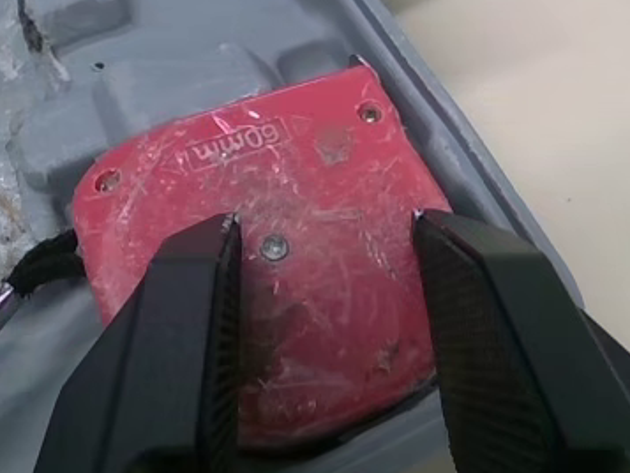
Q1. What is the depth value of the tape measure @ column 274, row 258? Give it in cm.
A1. 10.6

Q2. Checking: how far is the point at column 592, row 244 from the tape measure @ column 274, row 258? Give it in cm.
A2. 6.5

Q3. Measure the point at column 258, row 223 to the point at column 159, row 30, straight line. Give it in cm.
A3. 6.0

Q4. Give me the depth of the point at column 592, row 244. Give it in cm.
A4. 13.5

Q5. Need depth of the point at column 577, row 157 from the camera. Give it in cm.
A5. 14.4

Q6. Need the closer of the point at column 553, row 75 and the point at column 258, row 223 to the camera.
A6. point at column 258, row 223

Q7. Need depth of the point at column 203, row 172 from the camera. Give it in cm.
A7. 11.3

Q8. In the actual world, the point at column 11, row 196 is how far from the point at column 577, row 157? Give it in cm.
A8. 11.2

